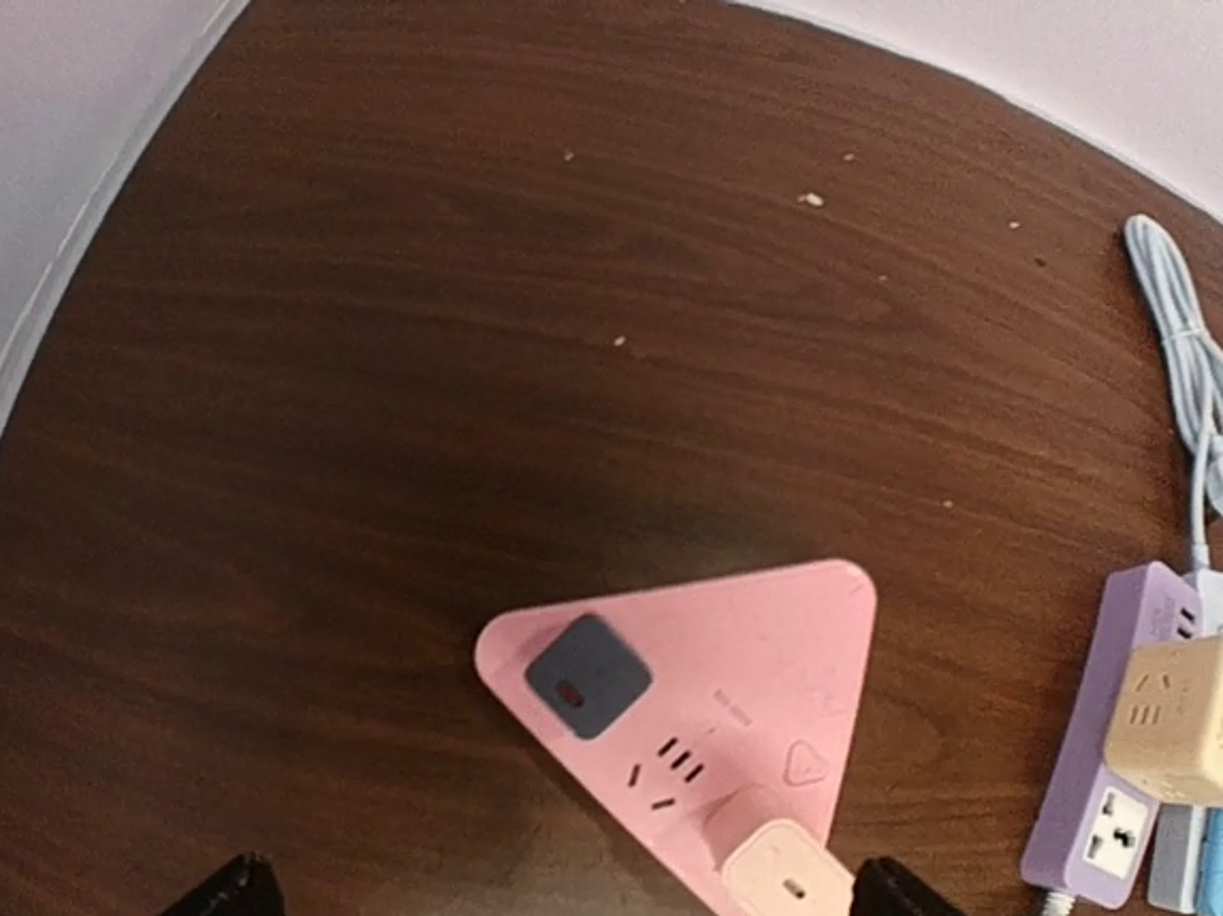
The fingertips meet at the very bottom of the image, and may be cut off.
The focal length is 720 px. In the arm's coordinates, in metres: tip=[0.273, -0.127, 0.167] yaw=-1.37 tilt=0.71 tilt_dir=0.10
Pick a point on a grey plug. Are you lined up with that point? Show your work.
Grey plug: pixel (588, 673)
Where the gripper would land if it went straight down: (527, 803)
Error right in the picture: about 0.014 m
Error up in the picture: about 0.042 m
Picture right, in the arm's axes = (cos(yaw), sin(yaw)) = (cos(-1.37), sin(-1.37)) = (0.199, -0.980)
Picture up, in the arm's axes = (-sin(yaw), cos(yaw)) = (0.980, 0.199)
Move = error right * picture right + error up * picture up = 0.014 * (0.199, -0.980) + 0.042 * (0.980, 0.199) = (0.044, -0.005) m
Target = tip + move = (0.273, -0.127) + (0.044, -0.005) = (0.317, -0.132) m
Length of the move = sqrt(0.044^2 + (-0.005)^2) = 0.044 m
Lined up (within 0.02 m)? 0.044 >= 0.02, so no
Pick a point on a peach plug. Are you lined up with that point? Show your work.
Peach plug: pixel (786, 885)
Where the gripper would land if it went straight down: (527, 803)
Error right in the picture: about 0.070 m
Error up in the picture: about -0.019 m
Picture right, in the arm's axes = (cos(yaw), sin(yaw)) = (cos(-1.37), sin(-1.37)) = (0.199, -0.980)
Picture up, in the arm's axes = (-sin(yaw), cos(yaw)) = (0.980, 0.199)
Move = error right * picture right + error up * picture up = 0.070 * (0.199, -0.980) + (-0.019) * (0.980, 0.199) = (-0.005, -0.072) m
Target = tip + move = (0.273, -0.127) + (-0.005, -0.072) = (0.268, -0.199) m
Length of the move = sqrt((-0.005)^2 + (-0.072)^2) = 0.072 m
Lined up (within 0.02 m)? 0.072 >= 0.02, so no
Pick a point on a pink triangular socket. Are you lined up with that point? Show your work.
Pink triangular socket: pixel (701, 705)
Where the gripper would land if it went straight down: (527, 803)
Error right in the picture: about 0.054 m
Error up in the picture: about 0.034 m
Picture right, in the arm's axes = (cos(yaw), sin(yaw)) = (cos(-1.37), sin(-1.37)) = (0.199, -0.980)
Picture up, in the arm's axes = (-sin(yaw), cos(yaw)) = (0.980, 0.199)
Move = error right * picture right + error up * picture up = 0.054 * (0.199, -0.980) + 0.034 * (0.980, 0.199) = (0.044, -0.046) m
Target = tip + move = (0.273, -0.127) + (0.044, -0.046) = (0.317, -0.173) m
Length of the move = sqrt(0.044^2 + (-0.046)^2) = 0.064 m
Lined up (within 0.02 m)? 0.064 >= 0.02, so no
